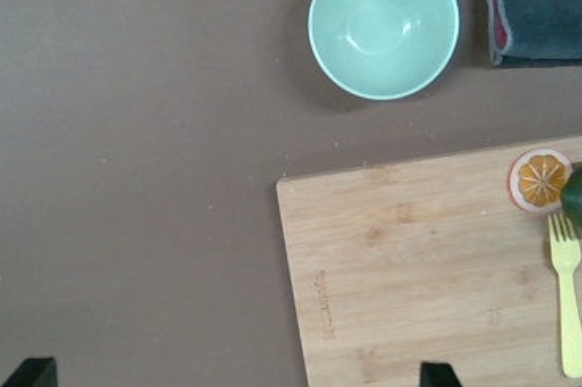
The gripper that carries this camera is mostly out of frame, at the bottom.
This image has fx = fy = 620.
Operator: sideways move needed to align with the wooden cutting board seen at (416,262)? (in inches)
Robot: 5.3 in right
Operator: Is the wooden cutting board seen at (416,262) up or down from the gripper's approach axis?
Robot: Down
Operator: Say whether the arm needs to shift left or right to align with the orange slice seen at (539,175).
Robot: Right
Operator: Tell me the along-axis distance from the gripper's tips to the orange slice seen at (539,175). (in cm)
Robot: 37.5 cm
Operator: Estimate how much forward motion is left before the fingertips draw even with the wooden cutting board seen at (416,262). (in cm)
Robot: 38.7 cm
